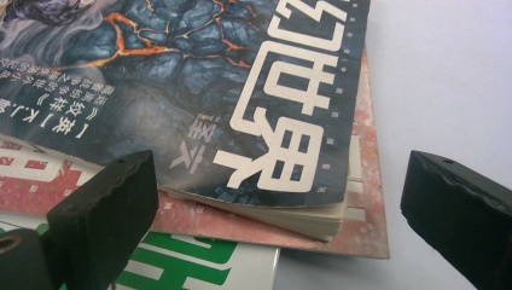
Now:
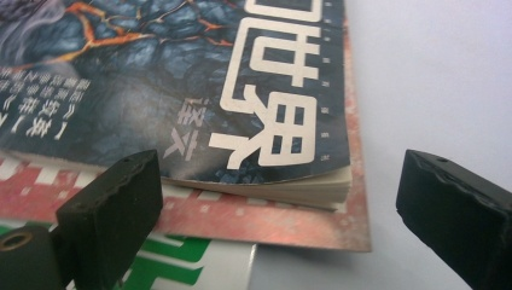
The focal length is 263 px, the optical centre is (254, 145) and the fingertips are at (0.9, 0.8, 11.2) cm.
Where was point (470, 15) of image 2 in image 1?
[483, 30]
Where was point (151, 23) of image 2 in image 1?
[177, 38]
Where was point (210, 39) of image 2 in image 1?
[230, 59]
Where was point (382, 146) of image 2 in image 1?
[397, 157]
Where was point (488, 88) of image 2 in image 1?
[499, 102]
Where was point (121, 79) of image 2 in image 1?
[142, 88]
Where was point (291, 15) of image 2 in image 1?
[311, 42]
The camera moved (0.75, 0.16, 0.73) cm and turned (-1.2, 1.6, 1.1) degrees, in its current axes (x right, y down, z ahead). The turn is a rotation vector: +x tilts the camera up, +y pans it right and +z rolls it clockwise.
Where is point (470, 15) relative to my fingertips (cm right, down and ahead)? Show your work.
In image 1: (483, 30)
Lens distortion: small
Corrected for the turn = (483, 30) rotated by (1.2, -1.6, -1.1) degrees = (470, 22)
Shift in y = 22 - 15 = 7 px, too small to triangulate
Depth ≈ 19.3 cm
Right of the camera ≈ 16.0 cm
Down from the camera ≈ -9.7 cm
Offset = (right, down, depth) - fingertips = (16.0, -9.7, 19.3) - (0.9, 0.8, 11.2) = (15.1, -10.5, 8.1) cm
Would the fingertips close on that exact spot? no
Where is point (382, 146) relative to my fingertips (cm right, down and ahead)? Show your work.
In image 1: (397, 157)
Lens distortion: small
Corrected for the turn = (397, 157) rotated by (1.2, -1.6, -1.1) degrees = (388, 149)
Shift in x = 388 - 382 = 6 px, too small to triangulate
Depth ≈ 14.3 cm
Right of the camera = (x - centre x) * depth / focal length = (382 - 254) * 14.3 / 263 = 7.0 cm
Down from the camera = (y - centre y) * depth / focal length = (146 - 145) * 14.3 / 263 = 0.1 cm
Offset = (right, down, depth) - fingertips = (7.0, 0.1, 14.3) - (0.9, 0.8, 11.2) = (6.1, -0.7, 3.1) cm
Would the fingertips close on that exact spot? no
